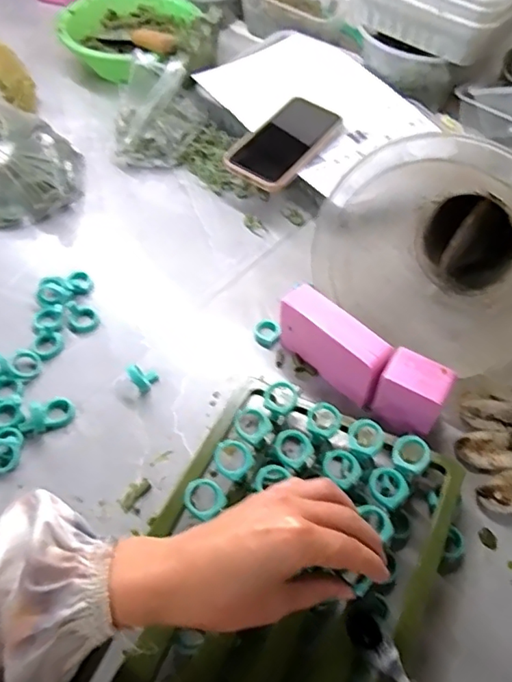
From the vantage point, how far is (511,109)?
27.56 inches

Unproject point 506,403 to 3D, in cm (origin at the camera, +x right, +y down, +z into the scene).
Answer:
(23.4, 5.9, 48.7)

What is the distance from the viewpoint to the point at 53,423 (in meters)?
0.487

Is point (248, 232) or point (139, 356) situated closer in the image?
point (139, 356)

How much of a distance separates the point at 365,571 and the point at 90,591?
16.2 centimetres

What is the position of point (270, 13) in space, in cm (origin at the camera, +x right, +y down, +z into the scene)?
(2.3, -52.0, 87.1)

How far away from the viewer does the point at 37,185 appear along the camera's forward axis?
623mm

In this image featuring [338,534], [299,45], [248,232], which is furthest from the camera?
[299,45]

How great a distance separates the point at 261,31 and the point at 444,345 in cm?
67.0

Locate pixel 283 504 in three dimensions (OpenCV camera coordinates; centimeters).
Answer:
(1.7, 9.8, 31.8)

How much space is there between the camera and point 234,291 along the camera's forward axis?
23.08 inches

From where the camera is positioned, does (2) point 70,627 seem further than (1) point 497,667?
No

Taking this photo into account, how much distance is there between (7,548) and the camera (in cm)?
29.7

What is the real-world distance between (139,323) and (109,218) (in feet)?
0.548

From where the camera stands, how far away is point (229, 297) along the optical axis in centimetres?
58.0

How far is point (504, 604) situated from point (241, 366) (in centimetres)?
30.0

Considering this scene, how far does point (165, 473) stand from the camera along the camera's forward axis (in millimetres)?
468

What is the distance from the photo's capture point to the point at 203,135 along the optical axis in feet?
2.355

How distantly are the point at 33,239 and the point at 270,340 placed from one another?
317mm

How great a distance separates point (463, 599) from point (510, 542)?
65 mm

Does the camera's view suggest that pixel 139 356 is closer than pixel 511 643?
No

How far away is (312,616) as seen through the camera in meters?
0.382

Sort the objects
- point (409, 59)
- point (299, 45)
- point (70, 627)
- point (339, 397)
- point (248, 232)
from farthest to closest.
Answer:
point (299, 45) → point (409, 59) → point (248, 232) → point (339, 397) → point (70, 627)
